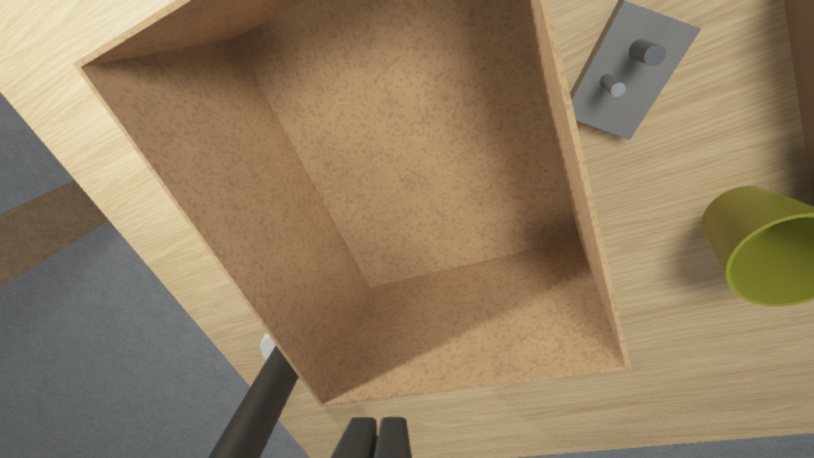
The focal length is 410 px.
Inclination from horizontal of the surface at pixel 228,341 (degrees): 0
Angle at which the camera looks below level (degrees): 58
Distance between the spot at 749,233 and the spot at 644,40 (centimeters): 17.1
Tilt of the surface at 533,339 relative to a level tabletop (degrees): 90
